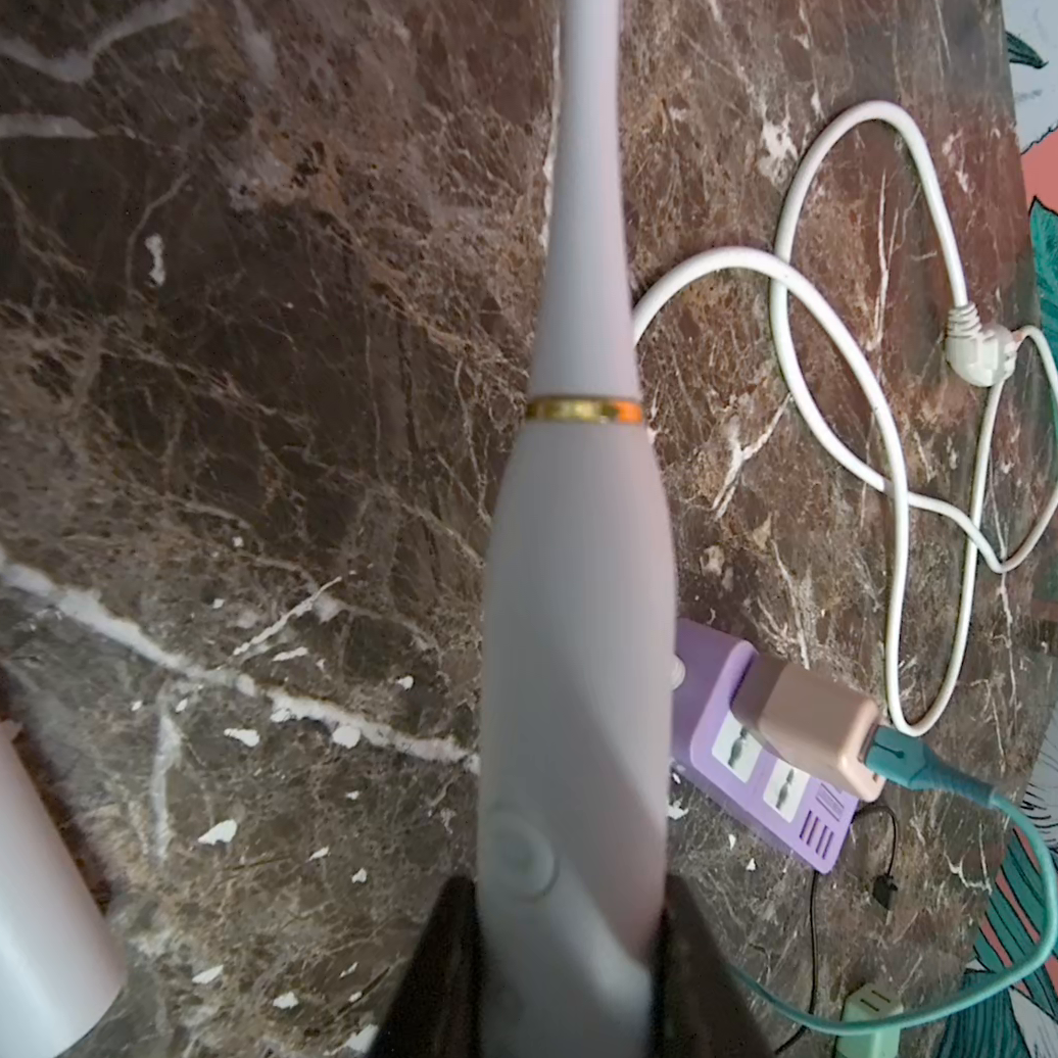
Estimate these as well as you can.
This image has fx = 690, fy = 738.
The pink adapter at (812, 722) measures 0.031 metres across.
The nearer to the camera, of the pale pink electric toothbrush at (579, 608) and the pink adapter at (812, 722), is the pale pink electric toothbrush.
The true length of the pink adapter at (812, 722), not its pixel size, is 0.047 metres.
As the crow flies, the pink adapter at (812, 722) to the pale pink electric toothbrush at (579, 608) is 0.189 metres.
